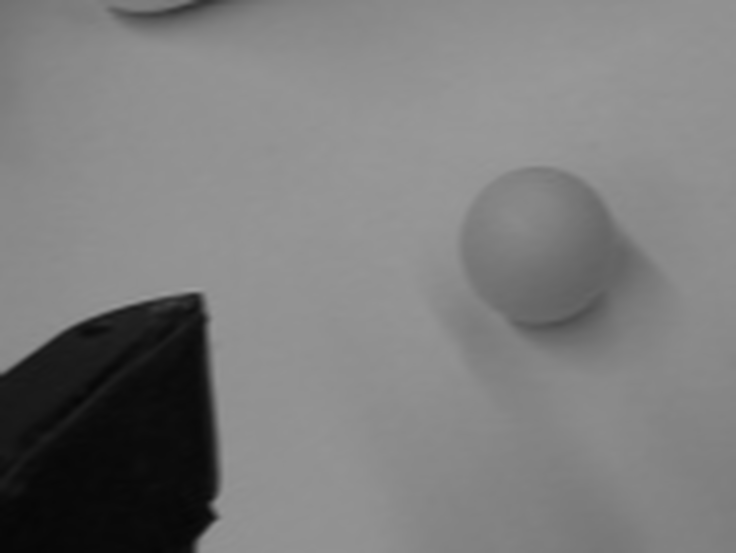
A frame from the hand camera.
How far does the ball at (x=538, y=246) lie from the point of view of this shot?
208 millimetres.

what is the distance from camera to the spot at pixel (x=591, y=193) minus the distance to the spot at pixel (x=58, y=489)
149 millimetres.

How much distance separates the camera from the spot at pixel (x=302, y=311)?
257 millimetres.

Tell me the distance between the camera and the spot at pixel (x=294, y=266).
267 millimetres.

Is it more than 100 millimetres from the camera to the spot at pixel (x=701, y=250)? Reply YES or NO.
YES.

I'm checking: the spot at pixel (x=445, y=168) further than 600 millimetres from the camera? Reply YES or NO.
NO.

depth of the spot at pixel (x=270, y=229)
279 millimetres.

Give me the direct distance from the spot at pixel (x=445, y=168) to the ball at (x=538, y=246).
74 millimetres.

